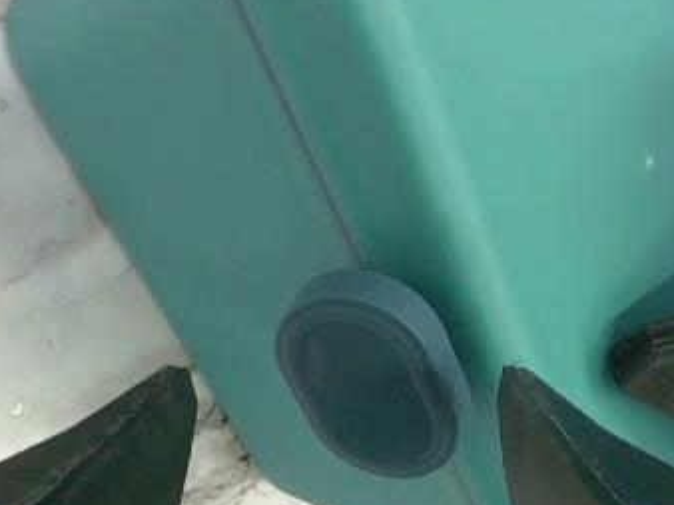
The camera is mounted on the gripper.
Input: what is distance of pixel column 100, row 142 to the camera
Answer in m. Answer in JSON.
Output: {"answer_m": 0.233}
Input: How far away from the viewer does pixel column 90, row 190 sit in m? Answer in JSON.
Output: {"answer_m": 0.259}
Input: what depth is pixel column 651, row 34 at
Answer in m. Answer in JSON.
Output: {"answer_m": 0.199}
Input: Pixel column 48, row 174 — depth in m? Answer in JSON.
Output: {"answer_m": 0.254}
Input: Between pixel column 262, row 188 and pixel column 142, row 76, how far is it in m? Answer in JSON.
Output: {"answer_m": 0.042}
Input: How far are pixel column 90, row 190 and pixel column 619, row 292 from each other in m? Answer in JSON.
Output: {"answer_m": 0.167}
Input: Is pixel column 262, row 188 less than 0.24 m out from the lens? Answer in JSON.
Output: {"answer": true}
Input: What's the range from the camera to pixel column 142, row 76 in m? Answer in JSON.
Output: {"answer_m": 0.196}
